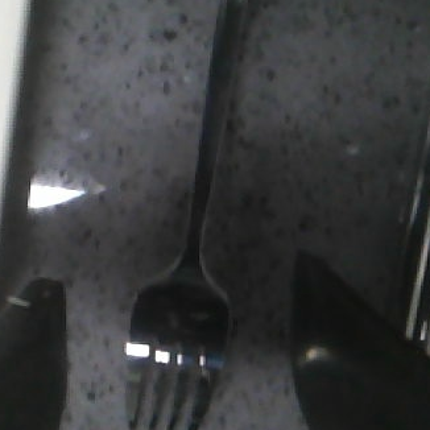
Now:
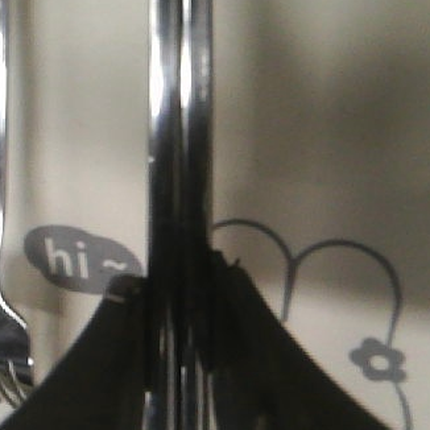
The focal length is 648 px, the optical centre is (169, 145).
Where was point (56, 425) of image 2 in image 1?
on the gripper
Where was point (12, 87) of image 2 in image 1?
out of view
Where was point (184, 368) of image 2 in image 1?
out of view
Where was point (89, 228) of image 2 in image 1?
out of view
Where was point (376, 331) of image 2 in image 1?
out of view
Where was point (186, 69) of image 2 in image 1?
out of view
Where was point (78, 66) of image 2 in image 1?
out of view
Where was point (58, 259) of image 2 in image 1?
out of view
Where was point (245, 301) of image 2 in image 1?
on the gripper
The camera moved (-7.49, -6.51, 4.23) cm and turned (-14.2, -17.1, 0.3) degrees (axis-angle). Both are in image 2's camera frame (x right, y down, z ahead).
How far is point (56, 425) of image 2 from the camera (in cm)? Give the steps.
In image 1: it moves with the camera, so can't triangulate
Estimated depth ≈ 7.0 cm
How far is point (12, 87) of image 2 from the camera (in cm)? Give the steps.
In image 1: out of view, so can't triangulate
Estimated depth ≈ 15.1 cm
